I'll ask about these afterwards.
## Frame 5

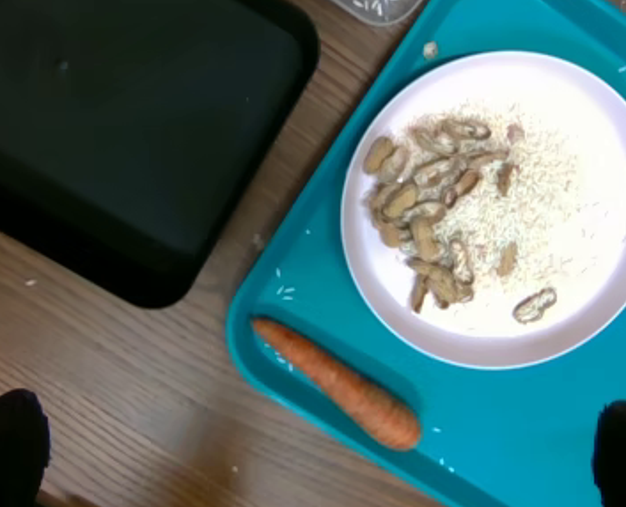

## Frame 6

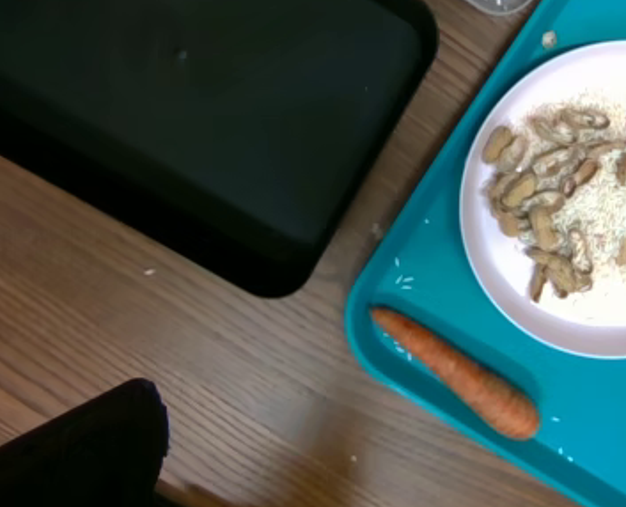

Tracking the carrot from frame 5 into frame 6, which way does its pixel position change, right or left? Right
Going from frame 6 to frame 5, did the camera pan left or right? Right
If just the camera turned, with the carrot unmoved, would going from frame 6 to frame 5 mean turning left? No
